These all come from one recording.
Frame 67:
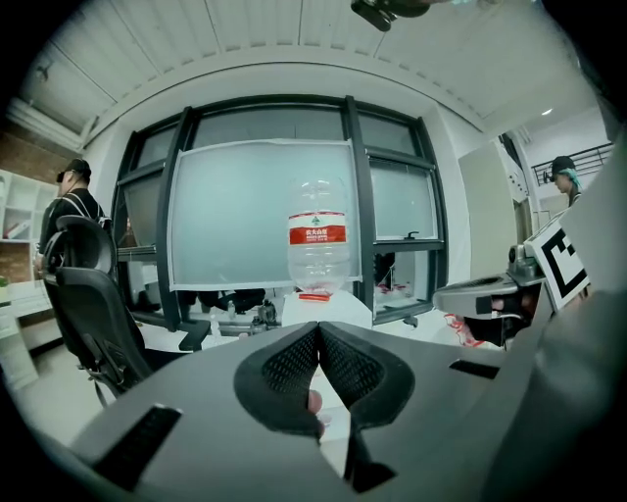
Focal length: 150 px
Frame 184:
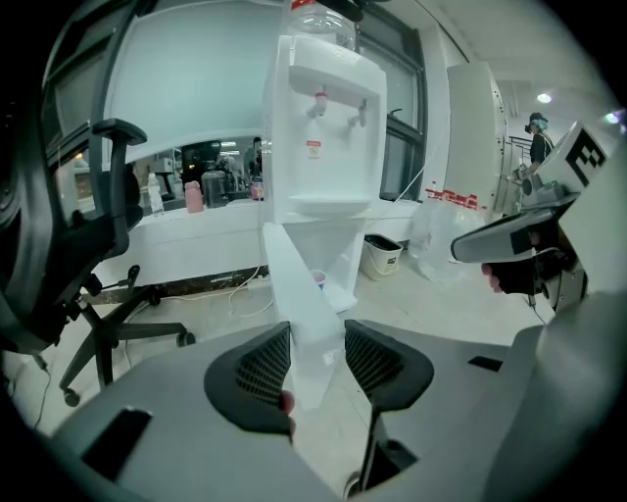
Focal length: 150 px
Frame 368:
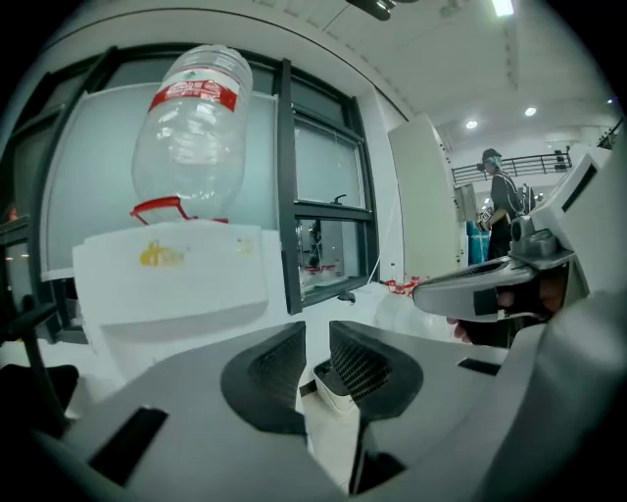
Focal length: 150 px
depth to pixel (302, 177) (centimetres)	98.2
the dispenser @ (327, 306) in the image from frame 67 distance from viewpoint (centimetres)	46.1
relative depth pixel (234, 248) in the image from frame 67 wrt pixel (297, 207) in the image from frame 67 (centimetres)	55.5
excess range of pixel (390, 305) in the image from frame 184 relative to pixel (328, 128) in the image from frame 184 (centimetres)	31.3
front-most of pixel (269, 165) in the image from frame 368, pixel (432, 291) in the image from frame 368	pixel (432, 291) in the image from frame 368
